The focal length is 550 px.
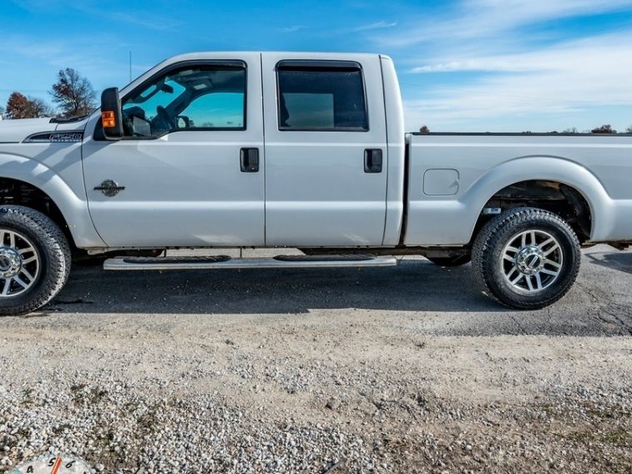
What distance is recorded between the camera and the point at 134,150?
4290 mm

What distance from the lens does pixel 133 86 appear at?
170 inches

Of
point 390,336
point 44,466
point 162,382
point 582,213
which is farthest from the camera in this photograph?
point 582,213

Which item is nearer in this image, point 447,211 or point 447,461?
point 447,461

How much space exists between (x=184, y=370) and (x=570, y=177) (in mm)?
3418

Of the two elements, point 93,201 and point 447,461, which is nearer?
point 447,461

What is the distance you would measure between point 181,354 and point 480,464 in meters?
2.03

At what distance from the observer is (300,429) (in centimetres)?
268

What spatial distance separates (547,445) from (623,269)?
14.0 feet

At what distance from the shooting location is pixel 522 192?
480 centimetres

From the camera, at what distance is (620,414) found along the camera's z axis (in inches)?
114

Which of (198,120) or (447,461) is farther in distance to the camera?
(198,120)

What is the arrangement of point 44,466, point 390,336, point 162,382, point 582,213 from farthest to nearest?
point 582,213
point 390,336
point 162,382
point 44,466

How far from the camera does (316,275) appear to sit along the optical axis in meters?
5.78

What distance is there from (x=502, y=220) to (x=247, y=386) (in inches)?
104

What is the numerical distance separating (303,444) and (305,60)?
3115 millimetres

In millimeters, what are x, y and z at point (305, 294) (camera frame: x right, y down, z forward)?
(-96, 536, 5136)

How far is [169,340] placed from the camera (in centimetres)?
388

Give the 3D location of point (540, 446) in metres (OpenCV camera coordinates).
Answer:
(1.04, 0.97, 2.58)

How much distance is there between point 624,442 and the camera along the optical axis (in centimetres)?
262

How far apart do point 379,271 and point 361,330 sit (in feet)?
6.36

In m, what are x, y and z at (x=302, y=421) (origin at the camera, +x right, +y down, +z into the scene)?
(-0.07, 0.93, 2.76)

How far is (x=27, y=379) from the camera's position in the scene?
3.16 metres
